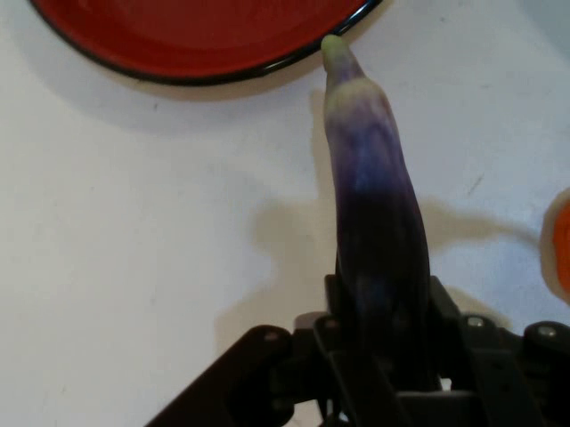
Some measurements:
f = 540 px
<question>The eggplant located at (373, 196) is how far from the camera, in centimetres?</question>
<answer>16.2 centimetres.</answer>
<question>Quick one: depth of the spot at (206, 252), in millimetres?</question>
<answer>286 millimetres.</answer>
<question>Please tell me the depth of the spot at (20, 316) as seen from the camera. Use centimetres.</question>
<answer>30.9 centimetres.</answer>
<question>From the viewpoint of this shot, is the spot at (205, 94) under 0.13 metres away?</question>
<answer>No.</answer>
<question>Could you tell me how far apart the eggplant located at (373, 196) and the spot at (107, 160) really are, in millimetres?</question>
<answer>188 millimetres.</answer>
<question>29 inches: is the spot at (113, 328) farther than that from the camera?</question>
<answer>No.</answer>
